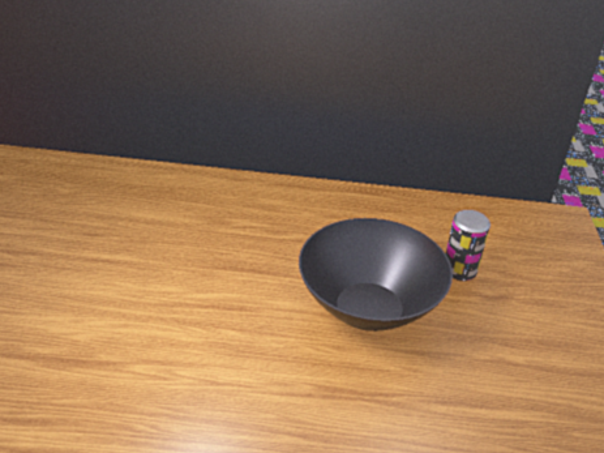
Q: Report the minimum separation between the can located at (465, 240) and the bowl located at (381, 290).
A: About 4.6 cm
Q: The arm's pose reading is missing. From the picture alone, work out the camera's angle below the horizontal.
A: About 37 degrees
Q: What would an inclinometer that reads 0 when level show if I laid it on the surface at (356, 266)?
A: About 49 degrees
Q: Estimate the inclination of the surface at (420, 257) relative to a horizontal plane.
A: About 57 degrees
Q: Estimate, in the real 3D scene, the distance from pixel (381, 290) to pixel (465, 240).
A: About 17.3 cm
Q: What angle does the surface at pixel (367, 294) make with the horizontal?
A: About 0 degrees
